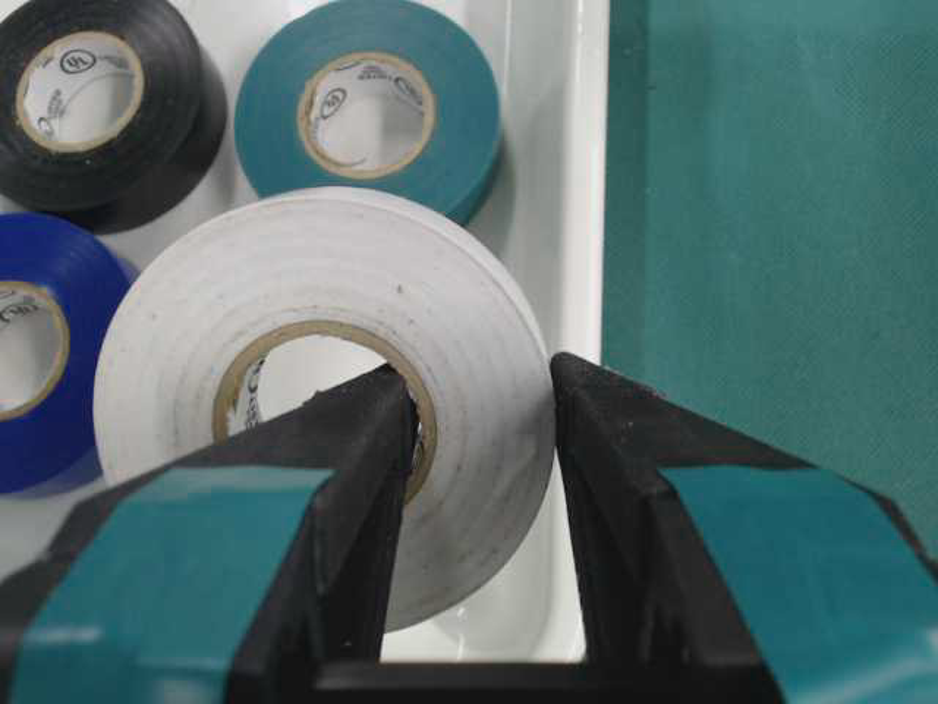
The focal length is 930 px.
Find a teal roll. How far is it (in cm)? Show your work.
Position in the image: (311, 131)
Opposite edges: (242, 86), (498, 120)
Span in the image = √((498 - 242)² + (120 - 86)²) = 258 px
Physical span ≈ 7.1 cm
Distance from the camera = focal length × physical span / span in the image = 930 × 7.1 / 258 = 25.6 cm
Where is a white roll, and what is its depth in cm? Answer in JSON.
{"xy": [359, 264], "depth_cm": 12.6}
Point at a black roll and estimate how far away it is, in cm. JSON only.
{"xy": [109, 187], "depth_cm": 25.4}
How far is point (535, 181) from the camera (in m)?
0.25
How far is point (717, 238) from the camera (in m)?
0.26
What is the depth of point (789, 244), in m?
0.25
